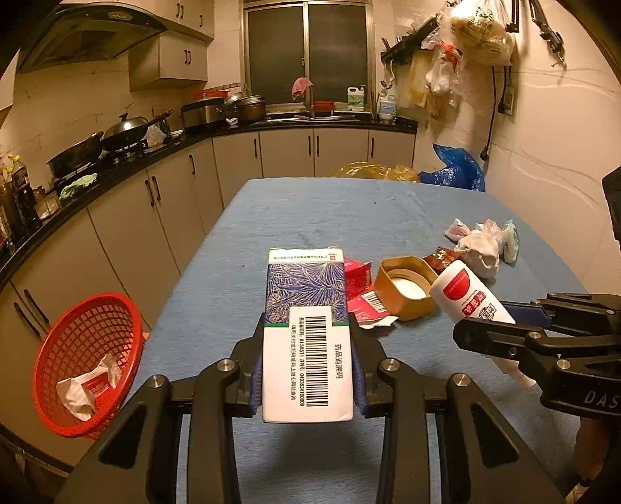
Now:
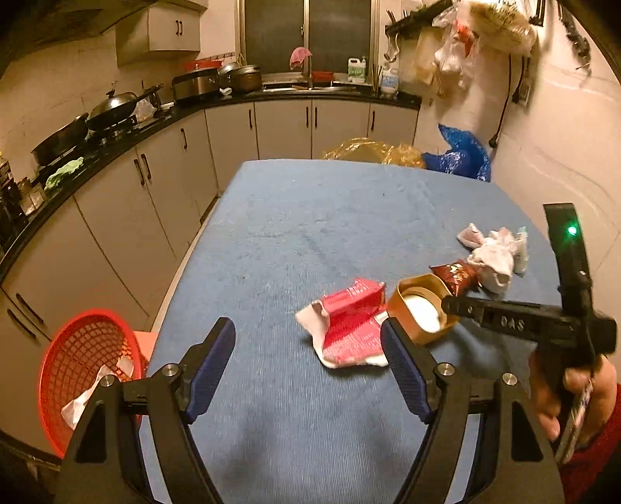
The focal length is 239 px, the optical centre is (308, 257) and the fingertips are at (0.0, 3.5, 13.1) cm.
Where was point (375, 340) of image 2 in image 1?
[362, 313]
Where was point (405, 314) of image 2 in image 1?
[391, 289]
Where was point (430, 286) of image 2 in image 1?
[414, 268]
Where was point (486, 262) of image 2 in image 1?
[471, 247]
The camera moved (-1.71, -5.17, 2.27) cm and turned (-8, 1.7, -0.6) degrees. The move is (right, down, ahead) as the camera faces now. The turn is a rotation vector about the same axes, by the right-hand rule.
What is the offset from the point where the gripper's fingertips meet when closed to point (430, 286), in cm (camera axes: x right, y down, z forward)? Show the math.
Match in image 1: (414, 268)
Lens distortion: large, but it has little effect on this depth
With the camera's turn undone = (414, 268) rotated by (8, -1.7, 0.6) degrees = (406, 236)
Parallax in y = 236 - 286 = -50 px
Pixels from centre = 236 - 257 = -21 px
Depth = (focal length · move down - pixels from centre · move ahead) / parallax = (239 · (-5.17) - (-21) · 2.27) / (-50) = (-1235.63 - (-47.67)) / (-50) = -1187.96 / (-50) = 23.8 cm
Right of the camera ≈ 13.4 cm
Down from the camera ≈ 3.2 cm
Offset = (right, down, depth) - fingertips = (13.4, 3.2, 23.8) - (0.0, 3.5, 13.1) = (13.4, -0.3, 10.7) cm
Between the fingers? no
